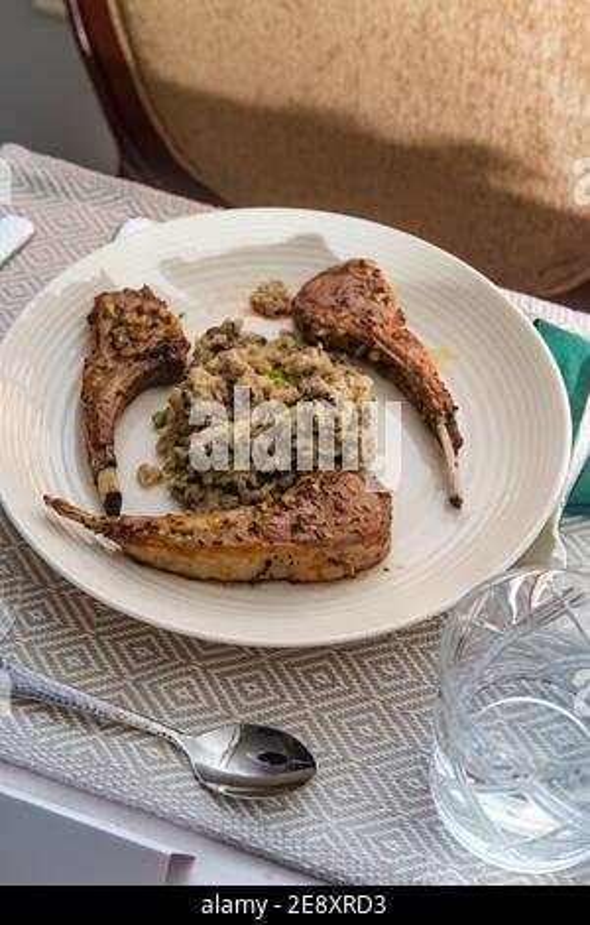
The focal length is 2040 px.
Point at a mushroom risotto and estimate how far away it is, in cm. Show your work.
Pixel: (268, 392)
Edge pixels: (162, 461), (356, 369)
Size in pixels = sqrt((356 - 162)^2 + (461 - 369)^2) = 215 px
True size ≈ 10.5 cm
Distance from the camera = focal length * true size / size in pixels = 2040 * 10.5 / 215 = 99.6 cm
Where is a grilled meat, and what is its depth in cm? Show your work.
Pixel: (262, 534)
Edge pixels: (50, 506), (388, 526)
Size in pixels = sqrt((388 - 50)^2 + (526 - 506)^2) = 339 px
True size ≈ 15.4 cm
Distance from the camera = focal length * true size / size in pixels = 2040 * 15.4 / 339 = 92.7 cm
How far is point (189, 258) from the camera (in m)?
1.093
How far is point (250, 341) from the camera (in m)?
1.045
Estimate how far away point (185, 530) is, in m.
0.931
